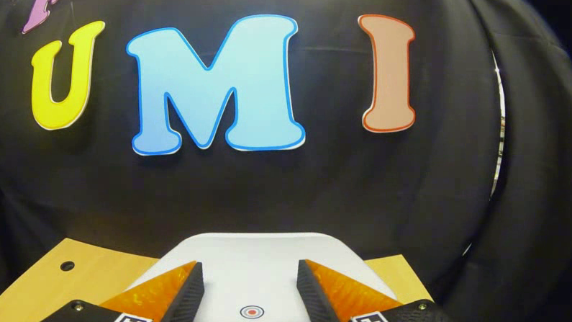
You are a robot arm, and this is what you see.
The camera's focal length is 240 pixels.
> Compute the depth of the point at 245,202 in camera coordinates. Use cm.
Approx. 46.0 cm.
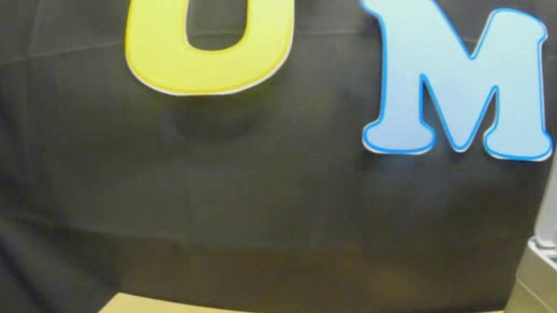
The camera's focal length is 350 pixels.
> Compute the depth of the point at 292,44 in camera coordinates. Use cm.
Approx. 55.5 cm.
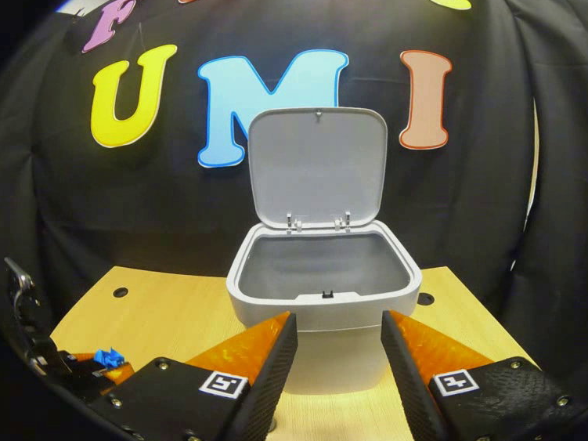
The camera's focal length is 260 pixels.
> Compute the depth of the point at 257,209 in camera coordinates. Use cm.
Approx. 36.4 cm.
